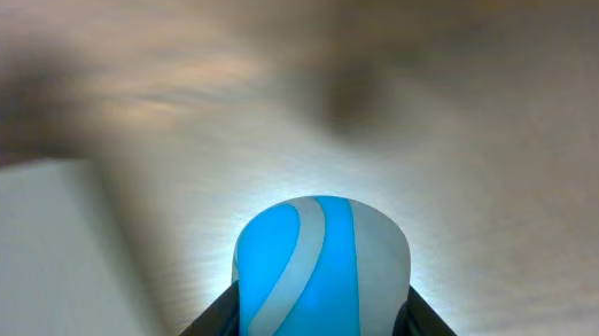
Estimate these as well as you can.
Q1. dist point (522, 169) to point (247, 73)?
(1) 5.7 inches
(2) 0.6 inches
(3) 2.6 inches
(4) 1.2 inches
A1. (1)

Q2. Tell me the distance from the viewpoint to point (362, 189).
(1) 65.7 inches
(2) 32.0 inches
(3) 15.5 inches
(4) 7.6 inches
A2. (4)

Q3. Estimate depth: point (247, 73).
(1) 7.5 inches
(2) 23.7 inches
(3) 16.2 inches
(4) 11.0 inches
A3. (1)

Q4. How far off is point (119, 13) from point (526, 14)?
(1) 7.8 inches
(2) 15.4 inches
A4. (1)

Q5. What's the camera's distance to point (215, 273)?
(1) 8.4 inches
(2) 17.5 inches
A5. (1)

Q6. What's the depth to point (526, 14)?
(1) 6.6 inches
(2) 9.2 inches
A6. (1)

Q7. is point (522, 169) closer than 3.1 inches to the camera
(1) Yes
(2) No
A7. (2)

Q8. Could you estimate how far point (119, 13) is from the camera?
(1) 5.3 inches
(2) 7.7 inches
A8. (2)

